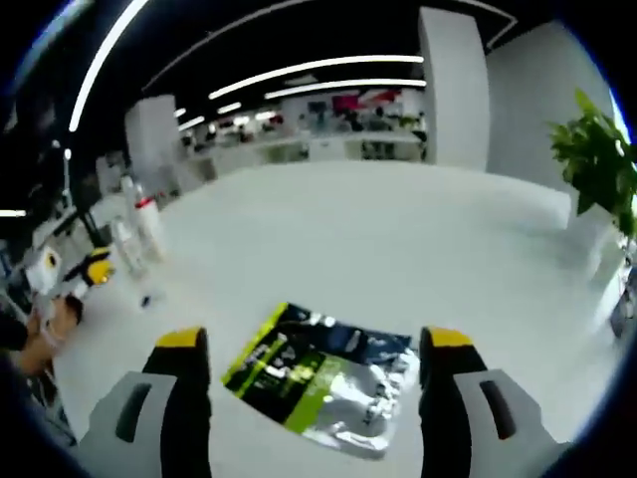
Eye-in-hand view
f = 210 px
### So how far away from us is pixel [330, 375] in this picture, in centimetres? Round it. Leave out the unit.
16

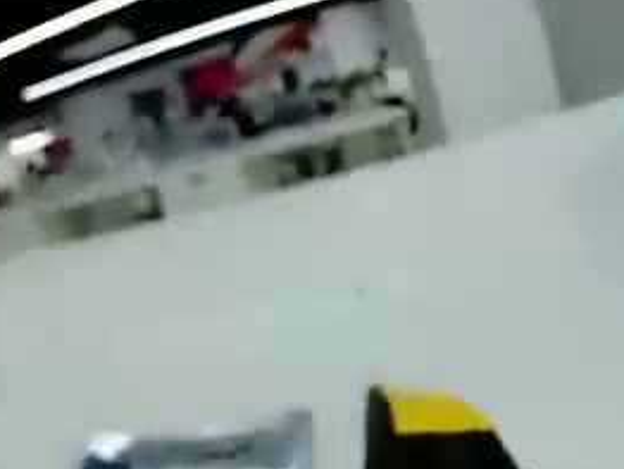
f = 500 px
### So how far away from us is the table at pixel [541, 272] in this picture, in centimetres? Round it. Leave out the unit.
33

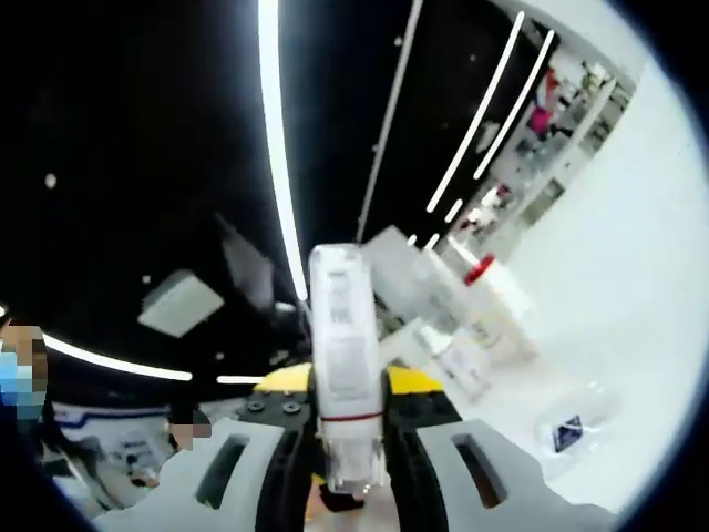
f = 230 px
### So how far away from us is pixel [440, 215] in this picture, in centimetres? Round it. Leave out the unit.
483

